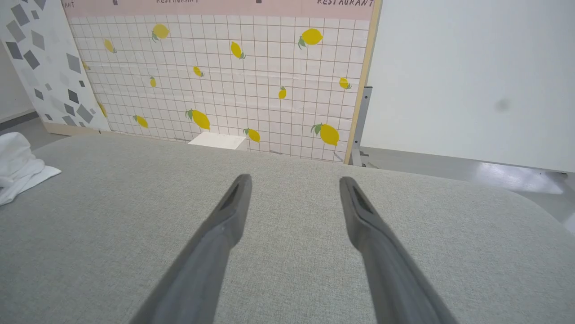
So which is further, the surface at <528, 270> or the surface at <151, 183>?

The surface at <151, 183>.

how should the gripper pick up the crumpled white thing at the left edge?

pinch a raised fold gently

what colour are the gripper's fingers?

they're dark grey.

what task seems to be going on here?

it's not clear, since the gripper is open and empty over the table.

